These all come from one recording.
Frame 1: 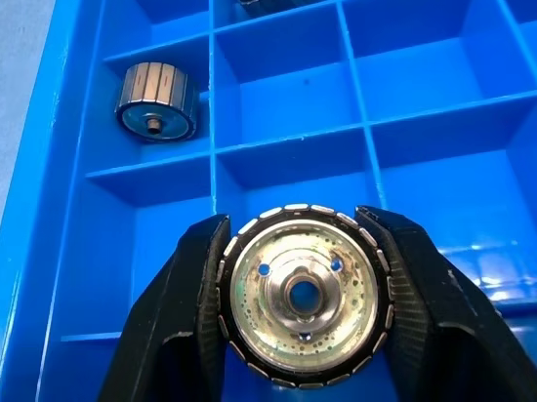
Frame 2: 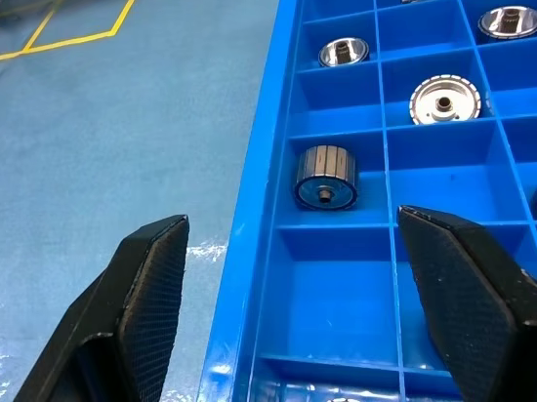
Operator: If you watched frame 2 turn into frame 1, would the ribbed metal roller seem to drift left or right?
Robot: Left
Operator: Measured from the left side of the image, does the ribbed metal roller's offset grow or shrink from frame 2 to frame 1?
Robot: Shrink
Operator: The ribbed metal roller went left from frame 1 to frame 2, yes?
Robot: No
